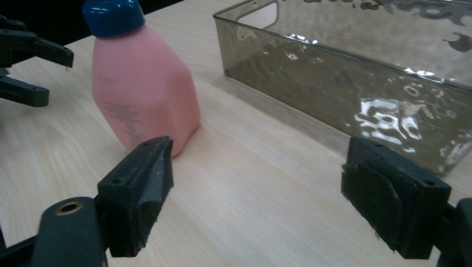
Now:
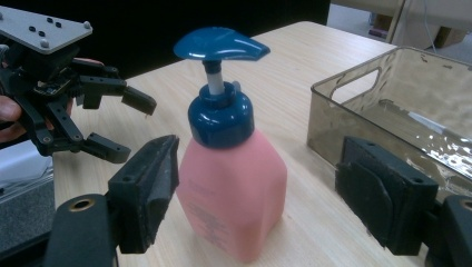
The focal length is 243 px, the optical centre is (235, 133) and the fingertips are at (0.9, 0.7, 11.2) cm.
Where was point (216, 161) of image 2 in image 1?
[115, 50]
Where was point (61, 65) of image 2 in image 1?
out of view
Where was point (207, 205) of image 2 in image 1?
[117, 95]
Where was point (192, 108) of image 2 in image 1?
[85, 6]
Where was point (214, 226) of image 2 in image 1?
[130, 120]
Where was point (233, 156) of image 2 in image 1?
[128, 43]
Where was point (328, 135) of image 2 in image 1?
[243, 62]
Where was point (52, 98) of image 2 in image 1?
out of view
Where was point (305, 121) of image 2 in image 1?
[219, 56]
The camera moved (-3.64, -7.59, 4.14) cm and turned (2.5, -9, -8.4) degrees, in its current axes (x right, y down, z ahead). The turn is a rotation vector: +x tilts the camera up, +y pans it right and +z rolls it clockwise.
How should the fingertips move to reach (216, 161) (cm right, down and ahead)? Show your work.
Same point in image 1: (115, 50)
Lens distortion: small
With the camera's turn undone = (115, 50) rotated by (-2.5, 9, 8.4) degrees = (172, 53)
Disparity in y = 53 − 161 = -108 px
Pixels from centre = 53 − 133 = -80 px
Depth = (focal length × move down − pixels from centre × move ahead) / disparity = (243 × (-7.59) − (-80) × 4.14) / (-108) = (-1844.37 − (-331.2)) / (-108) = -1513.17 / (-108) = 14.0 cm
Right of the camera = (x − centre x) × depth / focal length = (216 − 235) × 14.0 / 243 = -1.1 cm
Down from the camera = (y − centre y) × depth / focal length = (161 − 133) × 14.0 / 243 = 1.6 cm
From the fingertips = (right, down, depth) − fingertips = (-1.1, 1.6, 14.0) − (0.9, 0.7, 11.2) = (-2.0, 0.9, 2.8) cm
If I closed now, would that point be between the fingertips? no
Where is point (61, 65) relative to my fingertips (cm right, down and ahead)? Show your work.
Same point in image 1: out of view, so can't triangulate
Depth ≈ 22.4 cm
Right of the camera ≈ -16.2 cm
Down from the camera ≈ -6.4 cm
From the fingertips = (right, down, depth) − fingertips = (-16.2, -6.4, 22.4) − (0.9, 0.7, 11.2) = (-17.1, -7.1, 11.2) cm
If I closed now, would that point be between the fingertips? no
